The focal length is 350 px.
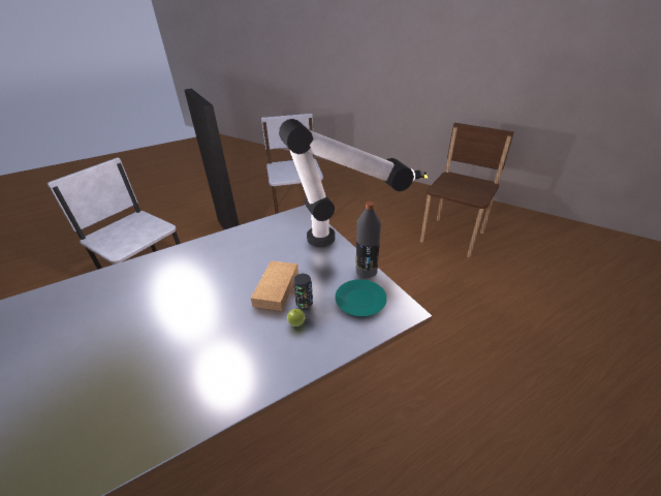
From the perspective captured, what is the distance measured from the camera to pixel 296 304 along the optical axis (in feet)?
4.09

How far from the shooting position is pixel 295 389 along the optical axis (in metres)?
1.00

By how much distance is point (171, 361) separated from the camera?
3.562 feet

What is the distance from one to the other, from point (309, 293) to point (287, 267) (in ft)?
0.66

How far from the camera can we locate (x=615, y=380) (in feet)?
5.98

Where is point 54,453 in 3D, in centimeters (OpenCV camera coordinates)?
(-69.7, 51.7, 87.6)

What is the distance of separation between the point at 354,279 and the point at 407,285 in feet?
3.83

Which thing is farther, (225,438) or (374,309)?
(225,438)

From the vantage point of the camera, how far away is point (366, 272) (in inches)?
53.28

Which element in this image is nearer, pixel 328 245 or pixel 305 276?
pixel 305 276

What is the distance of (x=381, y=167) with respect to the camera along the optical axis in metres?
1.32

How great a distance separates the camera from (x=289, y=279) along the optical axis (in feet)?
4.29

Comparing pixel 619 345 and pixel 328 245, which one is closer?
pixel 328 245

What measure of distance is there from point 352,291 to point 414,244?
164.1cm

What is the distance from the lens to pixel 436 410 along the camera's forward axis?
5.639 ft

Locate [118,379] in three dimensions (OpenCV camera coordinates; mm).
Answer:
(-634, 394, 1038)

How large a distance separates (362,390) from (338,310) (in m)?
0.79

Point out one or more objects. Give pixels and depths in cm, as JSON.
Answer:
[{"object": "jar", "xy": [303, 290], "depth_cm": 119.1}, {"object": "bottle", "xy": [368, 242], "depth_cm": 126.6}, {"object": "plate", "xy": [360, 298], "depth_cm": 127.8}, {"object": "box", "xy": [275, 285], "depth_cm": 128.3}]
